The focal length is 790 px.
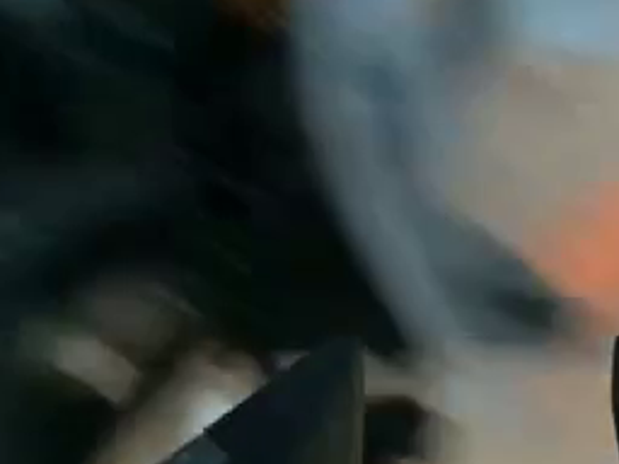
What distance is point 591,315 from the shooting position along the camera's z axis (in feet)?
1.32

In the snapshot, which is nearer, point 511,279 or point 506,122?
point 511,279

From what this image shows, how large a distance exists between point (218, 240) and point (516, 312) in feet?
0.23

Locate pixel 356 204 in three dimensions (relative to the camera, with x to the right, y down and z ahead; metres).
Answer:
(0.011, -0.006, 0.176)

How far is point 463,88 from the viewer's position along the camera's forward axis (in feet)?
1.83

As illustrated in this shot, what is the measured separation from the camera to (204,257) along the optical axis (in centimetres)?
17.9

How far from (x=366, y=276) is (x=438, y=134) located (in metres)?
0.39

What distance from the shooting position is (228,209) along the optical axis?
17.5cm

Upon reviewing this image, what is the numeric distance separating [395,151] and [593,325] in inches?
9.77

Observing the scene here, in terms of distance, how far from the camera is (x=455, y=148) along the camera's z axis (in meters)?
0.53

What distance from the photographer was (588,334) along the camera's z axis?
40.0cm

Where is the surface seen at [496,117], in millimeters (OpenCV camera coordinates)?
(128, -78, 521)

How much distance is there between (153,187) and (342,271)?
45mm

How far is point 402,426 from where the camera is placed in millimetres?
447

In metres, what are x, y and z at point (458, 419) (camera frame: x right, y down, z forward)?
(0.085, 0.106, 0.435)

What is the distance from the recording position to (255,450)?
73 mm

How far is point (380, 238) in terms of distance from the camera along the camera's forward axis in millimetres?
177

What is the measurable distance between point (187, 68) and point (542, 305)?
9.9 cm
